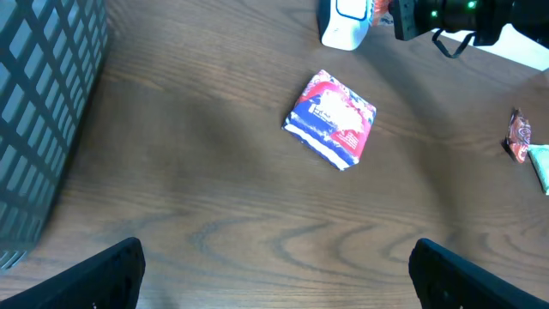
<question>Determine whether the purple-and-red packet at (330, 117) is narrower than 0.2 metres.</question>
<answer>Yes.</answer>
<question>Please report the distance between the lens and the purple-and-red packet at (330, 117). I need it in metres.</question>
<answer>0.464</answer>
